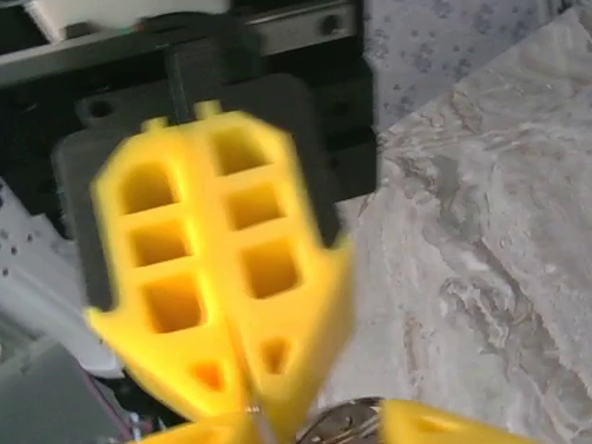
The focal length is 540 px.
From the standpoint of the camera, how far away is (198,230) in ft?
0.33

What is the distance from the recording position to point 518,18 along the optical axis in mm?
877

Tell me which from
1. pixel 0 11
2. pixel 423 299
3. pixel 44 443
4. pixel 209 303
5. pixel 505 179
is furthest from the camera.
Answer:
pixel 44 443

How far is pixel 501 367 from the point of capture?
505 mm

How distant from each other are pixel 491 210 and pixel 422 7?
0.36 meters

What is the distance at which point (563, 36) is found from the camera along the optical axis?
78.4cm

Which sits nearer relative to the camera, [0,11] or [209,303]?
[209,303]

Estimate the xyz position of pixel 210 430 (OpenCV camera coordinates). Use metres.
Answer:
(-0.013, 0.031, 0.081)

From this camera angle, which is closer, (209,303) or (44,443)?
(209,303)

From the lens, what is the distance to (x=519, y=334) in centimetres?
51.9

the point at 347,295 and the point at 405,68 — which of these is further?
the point at 405,68

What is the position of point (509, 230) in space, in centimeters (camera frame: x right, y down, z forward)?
(24.1, 0.9, 60.3)

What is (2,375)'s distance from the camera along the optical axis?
0.85 m

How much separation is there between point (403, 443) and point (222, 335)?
38 millimetres

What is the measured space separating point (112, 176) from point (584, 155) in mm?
643

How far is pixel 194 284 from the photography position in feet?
0.34

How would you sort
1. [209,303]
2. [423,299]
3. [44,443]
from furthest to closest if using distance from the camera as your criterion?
1. [44,443]
2. [423,299]
3. [209,303]

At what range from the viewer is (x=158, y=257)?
108mm

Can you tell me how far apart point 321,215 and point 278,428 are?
0.04 metres

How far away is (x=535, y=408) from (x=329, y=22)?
0.44m

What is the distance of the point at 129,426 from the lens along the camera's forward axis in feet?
2.17

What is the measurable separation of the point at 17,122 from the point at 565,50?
0.81m

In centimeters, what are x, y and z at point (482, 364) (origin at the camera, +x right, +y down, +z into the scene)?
(18.0, 13.8, 51.6)
